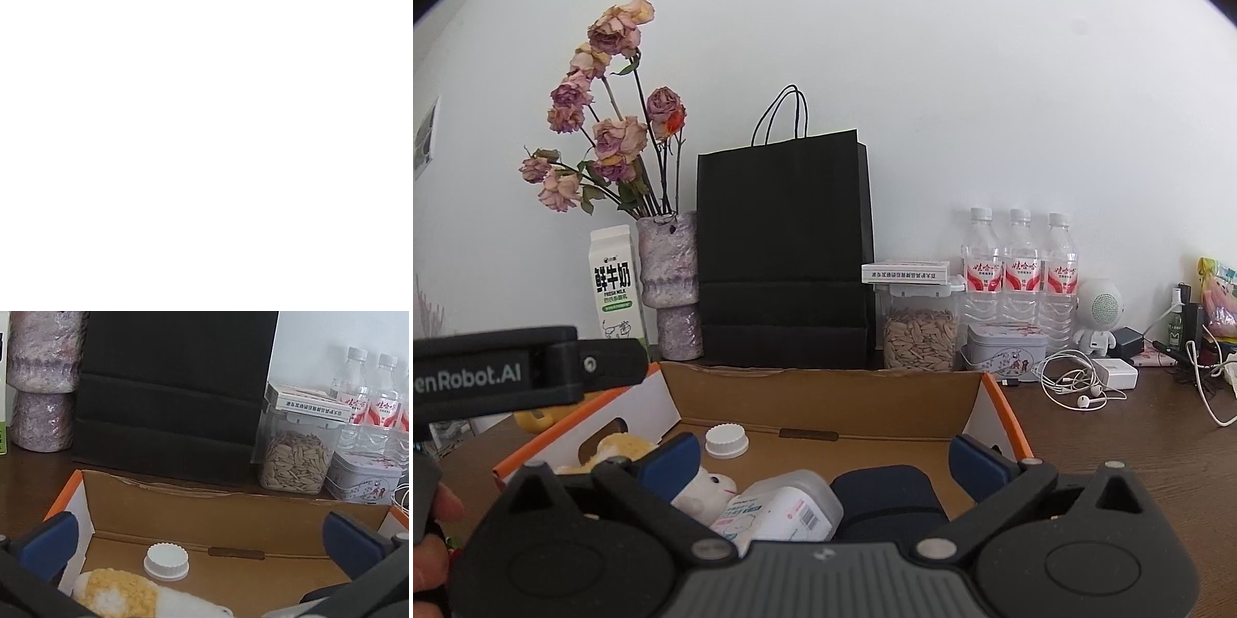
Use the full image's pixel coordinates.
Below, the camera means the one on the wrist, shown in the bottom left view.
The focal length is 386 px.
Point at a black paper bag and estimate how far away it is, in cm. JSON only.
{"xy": [178, 359], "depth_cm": 51.2}
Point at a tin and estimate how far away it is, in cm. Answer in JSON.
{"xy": [366, 483], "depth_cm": 53.2}
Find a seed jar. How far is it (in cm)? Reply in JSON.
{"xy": [299, 452], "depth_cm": 53.5}
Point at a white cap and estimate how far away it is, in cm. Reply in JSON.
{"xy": [166, 561], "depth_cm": 32.2}
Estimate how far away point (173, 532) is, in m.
0.366
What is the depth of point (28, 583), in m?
0.070
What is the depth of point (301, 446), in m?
0.534
